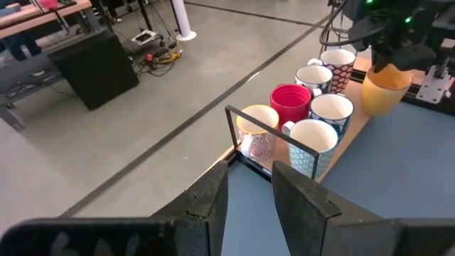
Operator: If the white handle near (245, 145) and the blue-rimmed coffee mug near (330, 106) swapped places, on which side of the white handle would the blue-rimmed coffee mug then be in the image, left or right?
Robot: Left.
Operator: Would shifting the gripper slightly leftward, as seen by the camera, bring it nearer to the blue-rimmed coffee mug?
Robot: No.
